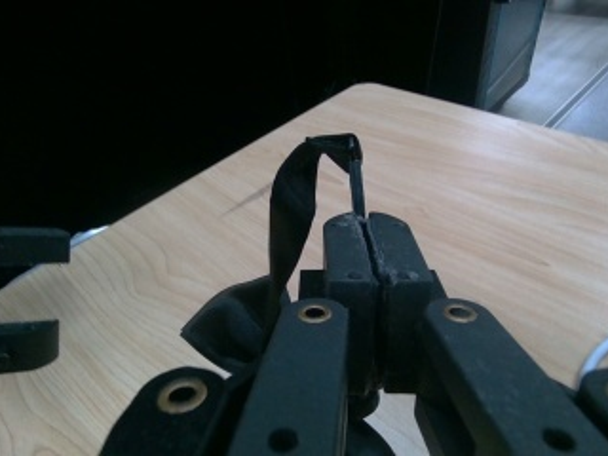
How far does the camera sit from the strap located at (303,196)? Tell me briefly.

Somewhere near 5.1 inches.

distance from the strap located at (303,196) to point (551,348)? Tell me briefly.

Roughly 7.3 inches.

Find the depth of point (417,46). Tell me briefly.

It's 47.3 inches away.

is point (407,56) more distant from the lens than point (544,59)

no

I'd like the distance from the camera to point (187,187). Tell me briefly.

Point (187,187) sits about 15.5 inches away.

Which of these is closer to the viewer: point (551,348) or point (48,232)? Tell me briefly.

Closer: point (551,348)

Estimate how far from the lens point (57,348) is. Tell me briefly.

The depth is 8.0 inches.

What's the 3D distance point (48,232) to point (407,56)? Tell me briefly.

47.0 inches or so.

